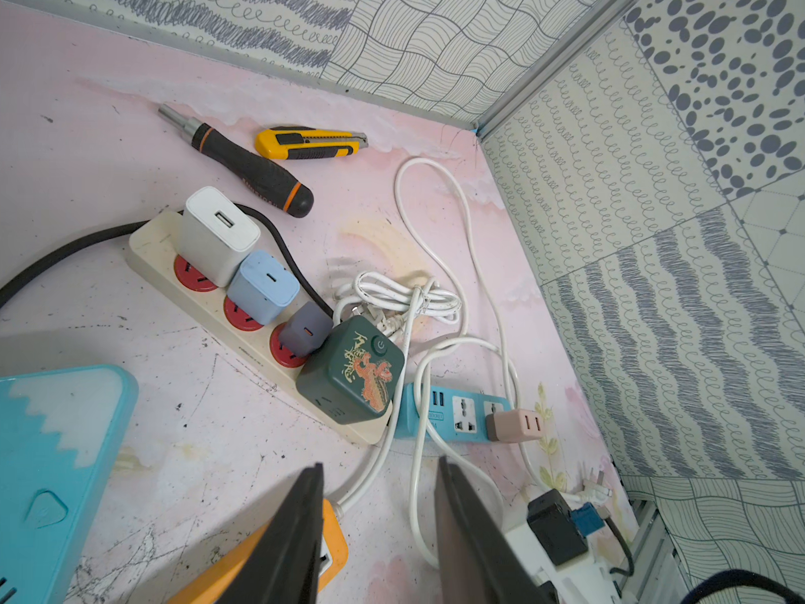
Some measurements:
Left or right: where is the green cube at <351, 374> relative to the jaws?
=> I'm going with left.
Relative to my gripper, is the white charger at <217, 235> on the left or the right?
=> Confirmed: left.
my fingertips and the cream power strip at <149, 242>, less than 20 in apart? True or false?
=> True.
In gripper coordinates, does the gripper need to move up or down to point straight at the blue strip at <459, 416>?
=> Move down.
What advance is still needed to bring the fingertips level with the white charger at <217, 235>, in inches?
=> Roughly 5.9 in.
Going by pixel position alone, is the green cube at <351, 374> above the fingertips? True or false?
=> True.
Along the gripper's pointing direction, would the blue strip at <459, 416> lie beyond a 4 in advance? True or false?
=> True.
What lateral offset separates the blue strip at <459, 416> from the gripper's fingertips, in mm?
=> Maybe 85 mm to the right.
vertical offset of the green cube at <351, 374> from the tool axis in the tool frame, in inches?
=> It's 2.6 in down in the gripper's frame.
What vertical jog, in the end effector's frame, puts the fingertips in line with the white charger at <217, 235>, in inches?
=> Shift 0.8 in up.
